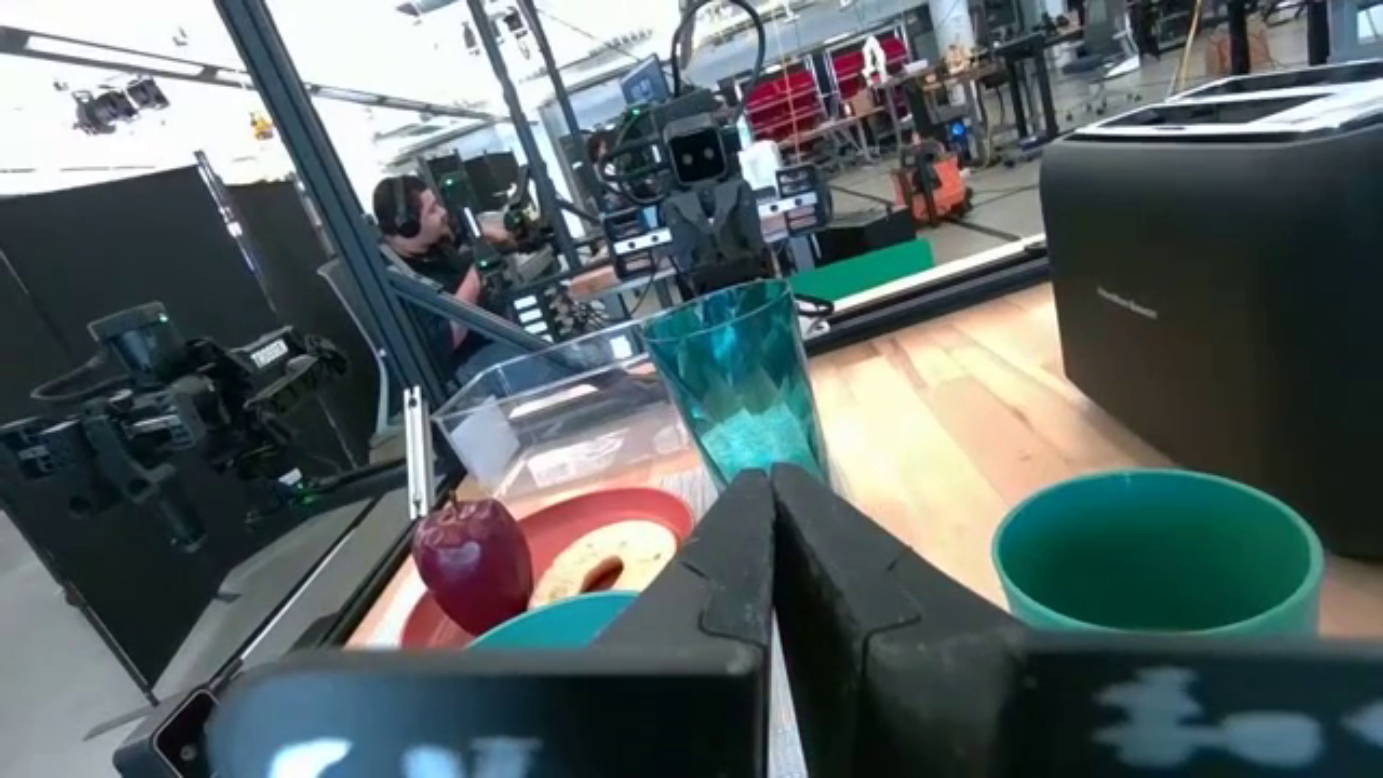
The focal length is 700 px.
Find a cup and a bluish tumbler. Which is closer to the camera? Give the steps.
Cup: pixel (1135, 550), depth ≈ 23.1 cm
Bluish tumbler: pixel (722, 342), depth ≈ 35.7 cm
Compare the depths: 23.1 < 35.7
Closer to the camera: cup
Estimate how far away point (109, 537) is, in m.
2.654
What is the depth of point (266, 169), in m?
3.558
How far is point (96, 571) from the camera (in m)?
2.575
